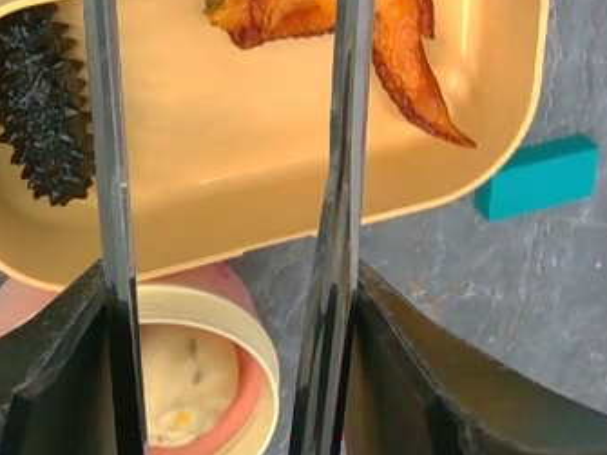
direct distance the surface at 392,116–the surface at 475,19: 46 mm
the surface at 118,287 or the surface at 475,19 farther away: the surface at 475,19
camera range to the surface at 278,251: 328 mm
